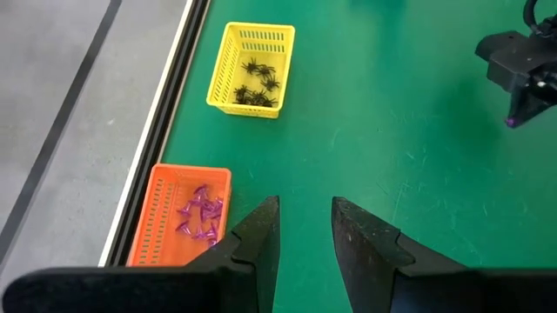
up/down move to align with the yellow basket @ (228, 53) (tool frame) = 6.2 cm up
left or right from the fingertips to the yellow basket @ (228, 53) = left
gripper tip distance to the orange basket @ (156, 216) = 34.7 cm
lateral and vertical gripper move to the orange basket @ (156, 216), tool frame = 18.7 cm left, then 15.5 cm down
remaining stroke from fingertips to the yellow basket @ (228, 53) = 39.8 cm
